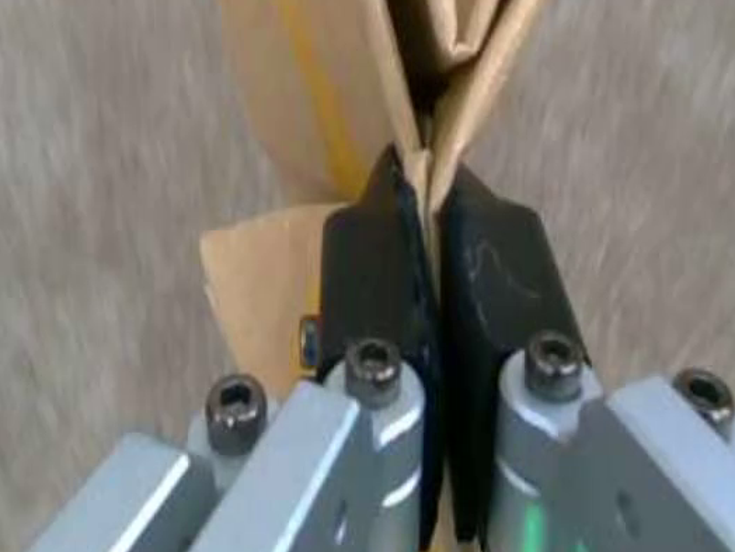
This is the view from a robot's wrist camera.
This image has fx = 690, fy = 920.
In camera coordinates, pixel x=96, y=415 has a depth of twenty-nine centimetres.
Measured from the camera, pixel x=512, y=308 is ten centimetres away.
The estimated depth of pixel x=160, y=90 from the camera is thirty-one centimetres.
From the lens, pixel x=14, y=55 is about thirty-two centimetres away.
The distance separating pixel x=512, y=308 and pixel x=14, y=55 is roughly thirty centimetres.
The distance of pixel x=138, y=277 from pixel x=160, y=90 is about six centimetres.
